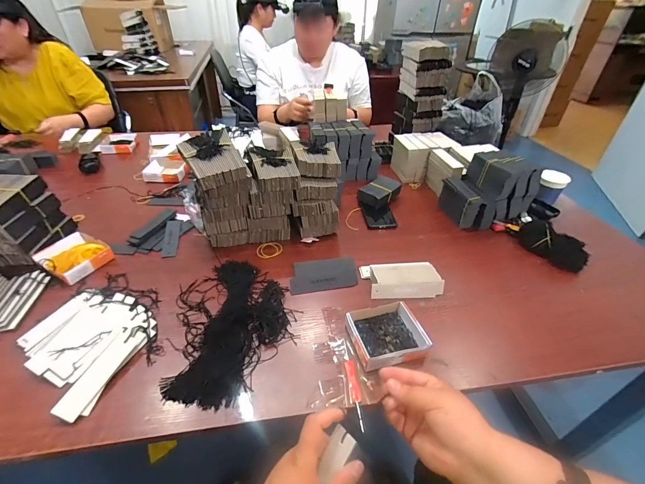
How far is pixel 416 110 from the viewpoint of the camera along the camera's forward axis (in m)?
1.01

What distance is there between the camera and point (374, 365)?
0.50m

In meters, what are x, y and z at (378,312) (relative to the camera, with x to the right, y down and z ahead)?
(0.102, 0.128, 0.585)

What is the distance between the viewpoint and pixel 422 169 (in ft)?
3.25

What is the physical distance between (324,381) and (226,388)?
14.7 cm

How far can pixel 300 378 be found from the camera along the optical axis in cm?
49.4

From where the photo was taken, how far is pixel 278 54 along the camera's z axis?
1348mm

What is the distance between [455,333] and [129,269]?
668mm

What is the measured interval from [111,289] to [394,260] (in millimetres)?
588

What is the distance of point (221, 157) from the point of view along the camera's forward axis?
625 mm

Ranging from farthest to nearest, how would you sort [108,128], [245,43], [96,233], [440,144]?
[245,43], [108,128], [440,144], [96,233]

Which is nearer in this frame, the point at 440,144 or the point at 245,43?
the point at 440,144

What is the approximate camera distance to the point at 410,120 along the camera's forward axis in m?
1.05

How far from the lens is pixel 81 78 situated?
4.642 ft

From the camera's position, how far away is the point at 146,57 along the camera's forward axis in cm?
205.9

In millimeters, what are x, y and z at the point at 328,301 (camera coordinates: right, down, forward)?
(11, 115, 616)

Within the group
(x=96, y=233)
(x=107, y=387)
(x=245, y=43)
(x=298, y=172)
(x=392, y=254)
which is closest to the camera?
(x=107, y=387)

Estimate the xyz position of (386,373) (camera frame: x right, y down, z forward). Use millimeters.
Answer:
(72, 149, 361)

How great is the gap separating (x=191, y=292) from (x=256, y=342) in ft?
0.61

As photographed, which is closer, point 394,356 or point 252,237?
point 394,356

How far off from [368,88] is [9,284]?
1351 mm

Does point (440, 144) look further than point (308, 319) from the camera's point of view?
Yes

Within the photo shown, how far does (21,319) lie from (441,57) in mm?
1148
